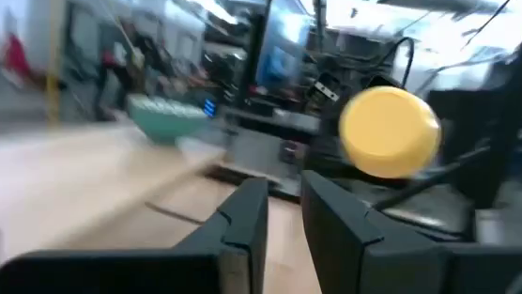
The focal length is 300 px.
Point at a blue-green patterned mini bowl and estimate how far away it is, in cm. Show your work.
Position in the image: (169, 119)
Opposite edges: (129, 114), (199, 129)
Apparent size = sqrt((199 - 129)^2 + (129 - 114)^2) = 72 px
Physical size ≈ 10.9 cm
Depth = focal length * physical size / apparent size = 300 * 10.9 / 72 = 45.4 cm
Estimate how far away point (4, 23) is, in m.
3.54
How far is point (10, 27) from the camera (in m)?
3.58
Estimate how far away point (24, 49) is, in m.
3.69
